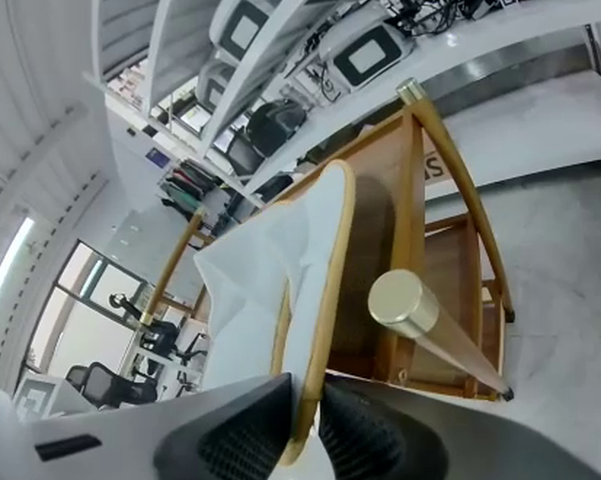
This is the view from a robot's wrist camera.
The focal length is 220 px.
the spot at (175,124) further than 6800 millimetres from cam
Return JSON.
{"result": false}

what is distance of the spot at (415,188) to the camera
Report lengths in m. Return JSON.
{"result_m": 0.158}

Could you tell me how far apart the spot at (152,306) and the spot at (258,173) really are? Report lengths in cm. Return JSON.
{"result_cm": 100.9}

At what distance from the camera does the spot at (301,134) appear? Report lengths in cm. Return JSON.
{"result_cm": 110.8}

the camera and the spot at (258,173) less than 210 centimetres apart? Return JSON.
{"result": true}

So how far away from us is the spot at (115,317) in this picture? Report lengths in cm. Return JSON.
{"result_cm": 316.8}

